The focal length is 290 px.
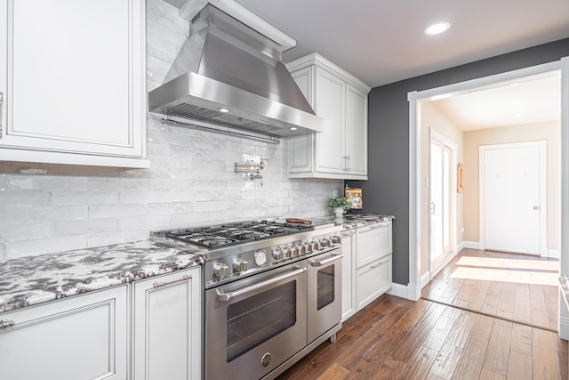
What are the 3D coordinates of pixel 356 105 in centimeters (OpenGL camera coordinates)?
(86, 101, -343)

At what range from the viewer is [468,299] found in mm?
3352

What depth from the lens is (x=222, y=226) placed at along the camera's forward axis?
2.20 meters

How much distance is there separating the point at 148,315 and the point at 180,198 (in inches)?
36.7

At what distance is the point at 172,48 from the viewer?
6.64 feet

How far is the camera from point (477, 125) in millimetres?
5688

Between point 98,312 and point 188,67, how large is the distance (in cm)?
143

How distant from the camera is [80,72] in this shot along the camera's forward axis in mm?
1338

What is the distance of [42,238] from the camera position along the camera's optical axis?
1.50m

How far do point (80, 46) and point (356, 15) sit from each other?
179 cm

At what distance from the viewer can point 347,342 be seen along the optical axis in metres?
2.43

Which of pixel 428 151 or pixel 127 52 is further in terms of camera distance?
pixel 428 151

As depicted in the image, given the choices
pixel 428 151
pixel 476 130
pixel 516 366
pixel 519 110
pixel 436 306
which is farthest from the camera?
pixel 476 130

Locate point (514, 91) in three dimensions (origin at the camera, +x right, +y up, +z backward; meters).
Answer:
(2.99, 1.29, -3.75)

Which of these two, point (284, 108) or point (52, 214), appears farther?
point (284, 108)

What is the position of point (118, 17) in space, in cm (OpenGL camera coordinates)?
(-84, 88, -146)

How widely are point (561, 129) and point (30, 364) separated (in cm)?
379

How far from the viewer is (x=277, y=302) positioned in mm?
1896

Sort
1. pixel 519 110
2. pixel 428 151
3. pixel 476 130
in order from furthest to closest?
pixel 476 130
pixel 519 110
pixel 428 151

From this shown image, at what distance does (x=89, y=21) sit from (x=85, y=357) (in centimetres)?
148

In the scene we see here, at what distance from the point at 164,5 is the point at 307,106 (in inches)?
48.9

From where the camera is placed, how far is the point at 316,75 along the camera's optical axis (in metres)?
2.76
